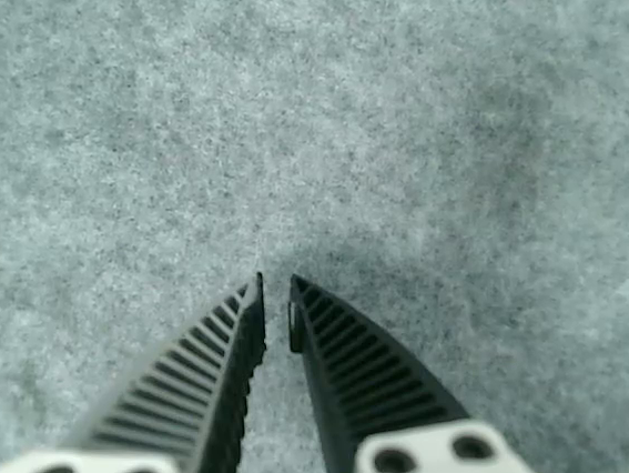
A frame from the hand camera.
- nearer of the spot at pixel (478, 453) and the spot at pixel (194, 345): the spot at pixel (478, 453)
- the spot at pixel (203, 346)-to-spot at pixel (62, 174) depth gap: 4.0 cm
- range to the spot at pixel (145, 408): 8.6 cm
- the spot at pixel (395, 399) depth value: 8.8 cm
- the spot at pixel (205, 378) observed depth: 9.5 cm
